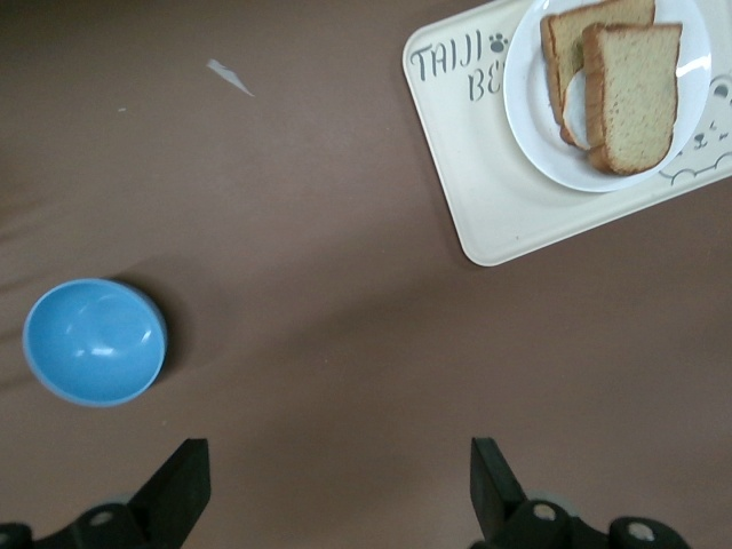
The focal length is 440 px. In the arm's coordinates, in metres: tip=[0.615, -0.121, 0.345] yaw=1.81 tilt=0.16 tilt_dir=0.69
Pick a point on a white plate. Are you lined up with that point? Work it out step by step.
White plate: pixel (563, 162)
Where the gripper would land: (339, 265)
Error right in the picture ≈ 0.254 m
Error up in the picture ≈ 0.109 m
Picture right, in the arm's axes = (cos(yaw), sin(yaw)) = (cos(1.81), sin(1.81)) = (-0.237, 0.972)
Picture up, in the arm's axes = (-sin(yaw), cos(yaw)) = (-0.972, -0.237)
Move = error right × picture right + error up × picture up = 0.254 × (-0.237, 0.972) + 0.109 × (-0.972, -0.237) = (-0.166, 0.221) m
New position = tip + move = (0.615, -0.121) + (-0.166, 0.221) = (0.449, 0.100) m
Length of the move = √((-0.166)² + 0.221²) = 0.276 m
Lined up (within 0.02 m)? 0.276 ≥ 0.02, so no
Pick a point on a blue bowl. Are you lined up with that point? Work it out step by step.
Blue bowl: pixel (95, 336)
Where the gripper would land: (339, 265)
Error right in the picture ≈ -0.271 m
Error up in the picture ≈ -0.068 m
Picture right, in the arm's axes = (cos(yaw), sin(yaw)) = (cos(1.81), sin(1.81)) = (-0.237, 0.972)
Picture up, in the arm's axes = (-sin(yaw), cos(yaw)) = (-0.972, -0.237)
Move = error right × picture right + error up × picture up = -0.271 × (-0.237, 0.972) + (-0.068) × (-0.972, -0.237) = (0.130, -0.247) m
New position = tip + move = (0.615, -0.121) + (0.130, -0.247) = (0.745, -0.368) m
Length of the move = √(0.130² + (-0.247)²) = 0.279 m
Lined up (within 0.02 m)? 0.279 ≥ 0.02, so no
